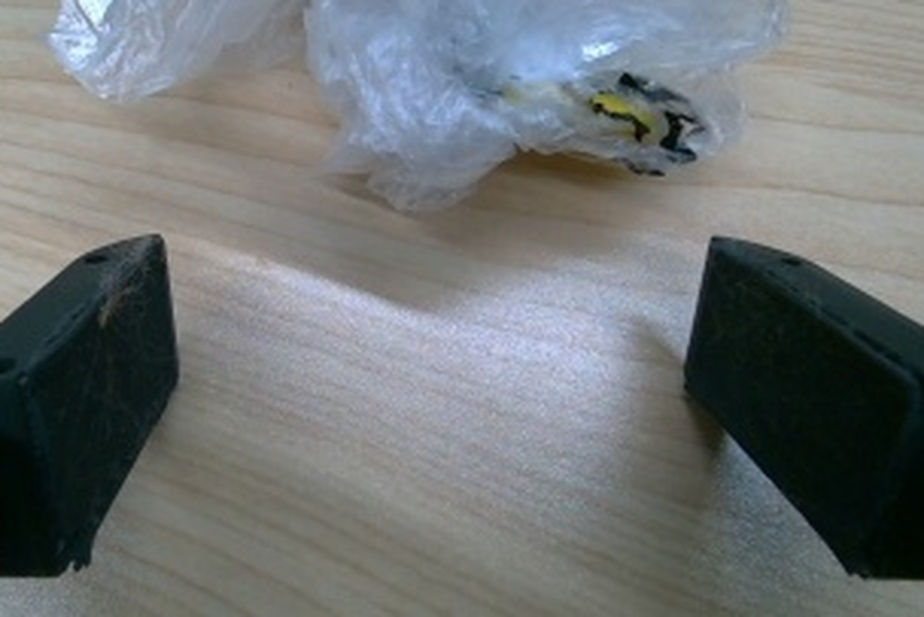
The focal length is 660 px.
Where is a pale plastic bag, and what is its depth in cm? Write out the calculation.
Pixel: (503, 44)
Edges: (56, 48), (770, 48)
Size in the image = 770 - 56 = 714 px
Real size ≈ 10.8 cm
Distance = focal length * real size / size in the image = 660 * 10.8 / 714 = 10.0 cm
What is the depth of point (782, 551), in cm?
9.0
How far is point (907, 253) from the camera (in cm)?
11.1
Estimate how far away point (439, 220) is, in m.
0.113
